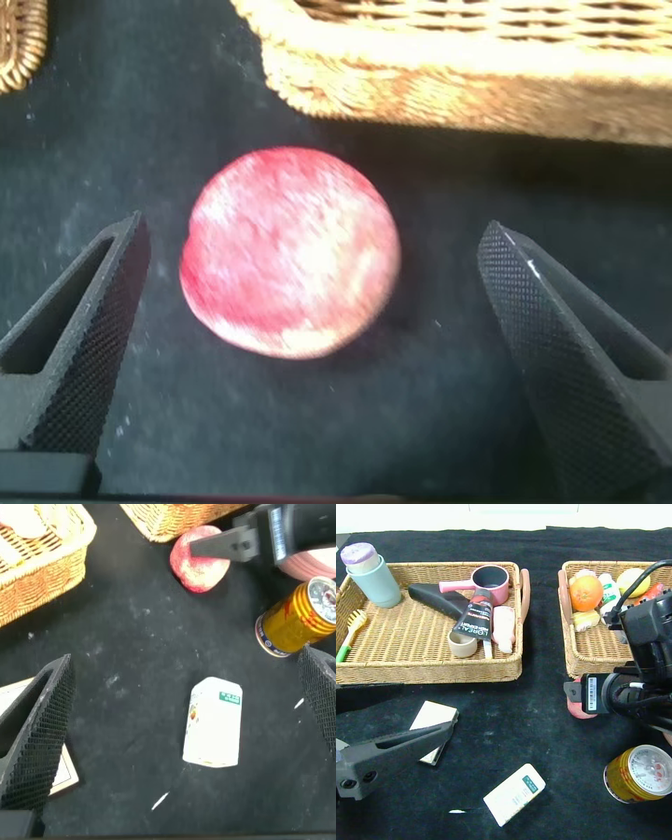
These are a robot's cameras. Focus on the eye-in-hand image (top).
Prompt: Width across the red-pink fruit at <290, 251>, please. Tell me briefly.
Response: I'd put it at 6.1 centimetres.

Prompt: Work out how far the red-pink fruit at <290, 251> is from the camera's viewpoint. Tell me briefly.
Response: Approximately 11.8 centimetres.

